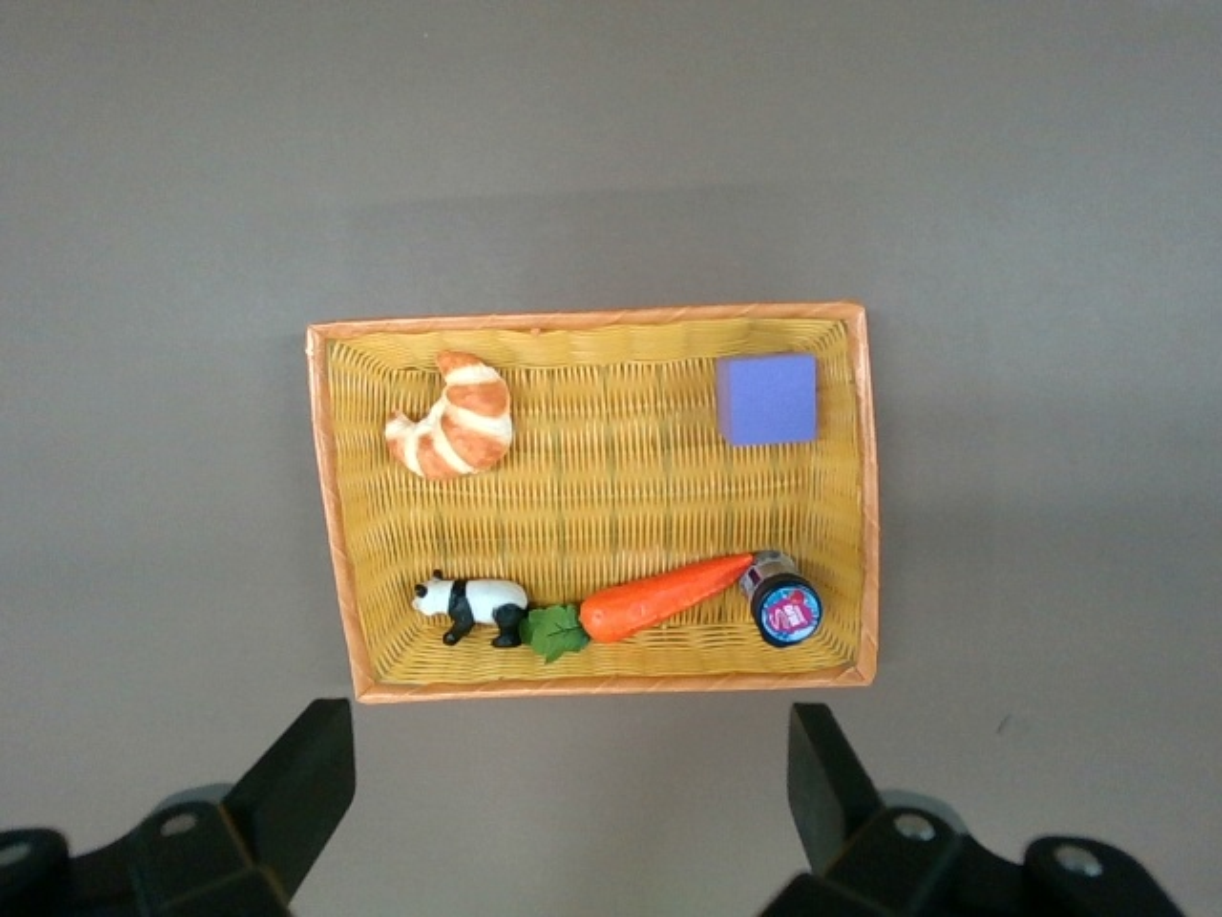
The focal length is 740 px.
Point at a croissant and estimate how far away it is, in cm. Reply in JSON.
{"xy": [464, 434], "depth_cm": 54.0}
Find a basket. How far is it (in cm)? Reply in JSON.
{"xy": [621, 486], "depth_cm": 59.4}
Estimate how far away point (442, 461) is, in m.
0.549
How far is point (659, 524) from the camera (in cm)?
59.8
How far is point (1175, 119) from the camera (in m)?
0.557
